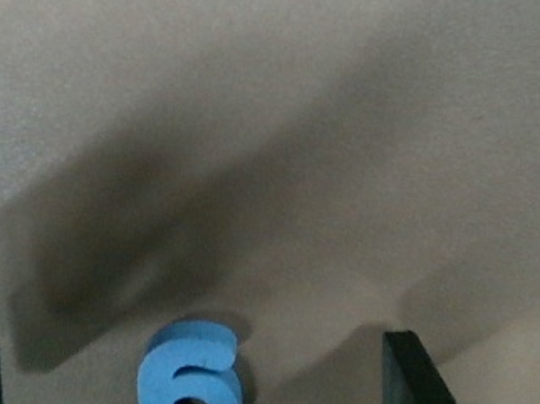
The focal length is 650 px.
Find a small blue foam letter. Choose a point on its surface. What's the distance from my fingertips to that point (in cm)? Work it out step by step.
Where the fingertips would meet: at (192, 342), depth ≈ 16.4 cm
Small blue foam letter: at (188, 381), depth ≈ 14.9 cm
Forward = object depth - fingertip depth = 14.9 - 16.4 = -1.5 cm
Right of the fingertips ≈ 0.0 cm
Down from the fingertips ≈ 0.4 cm
Total distance = √(forward² + right² + down²) = √((-1.5)² + 0.0² + 0.4²) = 1.6 cm
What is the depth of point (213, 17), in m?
0.138
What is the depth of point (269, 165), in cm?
14.4
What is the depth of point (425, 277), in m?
0.149
